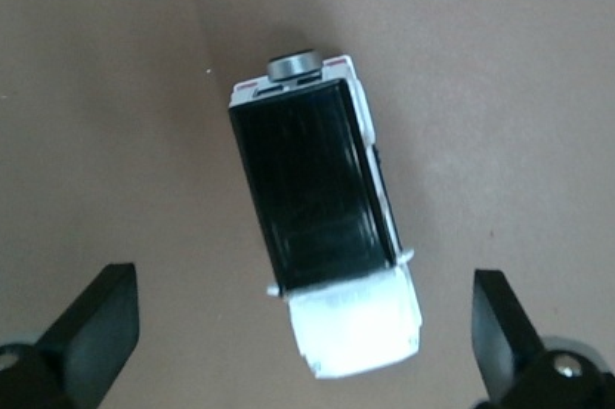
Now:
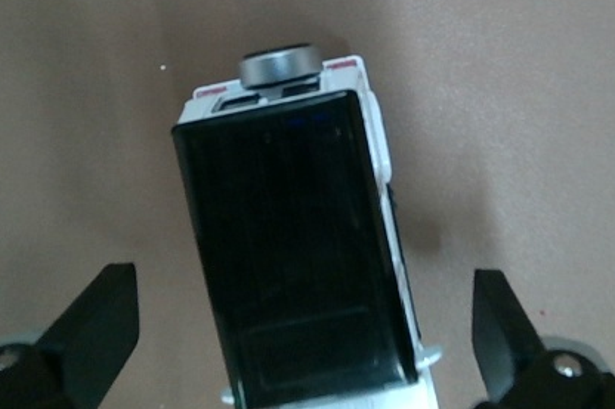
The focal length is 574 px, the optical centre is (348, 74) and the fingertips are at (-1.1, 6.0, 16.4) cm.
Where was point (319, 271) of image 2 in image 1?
[328, 197]
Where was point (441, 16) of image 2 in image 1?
[406, 23]
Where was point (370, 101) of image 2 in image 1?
[357, 86]
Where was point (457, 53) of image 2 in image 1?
[419, 49]
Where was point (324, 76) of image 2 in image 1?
[324, 70]
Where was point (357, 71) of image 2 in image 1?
[346, 66]
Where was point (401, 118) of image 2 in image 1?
[381, 98]
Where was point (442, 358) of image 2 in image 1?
[415, 255]
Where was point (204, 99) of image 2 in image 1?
[244, 90]
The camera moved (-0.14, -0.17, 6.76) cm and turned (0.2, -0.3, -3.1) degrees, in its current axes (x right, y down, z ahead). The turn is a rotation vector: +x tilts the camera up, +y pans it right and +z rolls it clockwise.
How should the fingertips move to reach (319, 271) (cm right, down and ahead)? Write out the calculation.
Same point in image 1: (328, 197)
Lens distortion: small
With the camera's turn undone = (328, 197) rotated by (-0.2, 0.3, 3.1) degrees = (324, 198)
Parallax in y = 198 - 271 = -73 px
Pixels from centre = 198 - 74 = 124 px
Depth = (focal length · move down - pixels from centre · move ahead) / parallax = (574 · (-0.17) - 124 · 6.76) / (-73) = (-97.58 - 838.24) / (-73) = -935.82 / (-73) = 12.8 cm
Right of the camera = (x - centre x) · depth / focal length = (319 - 348) · 12.8 / 574 = -0.6 cm
Down from the camera = (y - centre y) · depth / focal length = (271 - 74) · 12.8 / 574 = 4.4 cm
From the fingertips = (right, down, depth) - fingertips = (-0.6, 4.4, 12.8) - (-1.1, 6.0, 16.4) = (0.5, -1.6, -3.6) cm
If I closed now, would that point be between the fingertips? no
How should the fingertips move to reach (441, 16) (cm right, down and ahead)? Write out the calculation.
Same point in image 1: (406, 23)
Lens distortion: small
With the camera's turn undone = (406, 23) rotated by (-0.2, 0.3, 3.1) degrees = (412, 28)
Parallax in x = 412 - 441 = -29 px
Pixels from centre = 412 - 348 = 64 px
Depth = (focal length · move right - pixels from centre · move ahead) / parallax = (574 · (-0.14) - 64 · 6.76) / (-29) = (-80.36 - 432.64) / (-29) = -513 / (-29) = 17.7 cm
Right of the camera = (x - centre x) · depth / focal length = (441 - 348) · 17.7 / 574 = 2.9 cm
Down from the camera = (y - centre y) · depth / focal length = (16 - 74) · 17.7 / 574 = -1.8 cm
From the fingertips = (right, down, depth) - fingertips = (2.9, -1.8, 17.7) - (-1.1, 6.0, 16.4) = (4.0, -7.8, 1.3) cm
If I closed now, would that point be between the fingertips? no
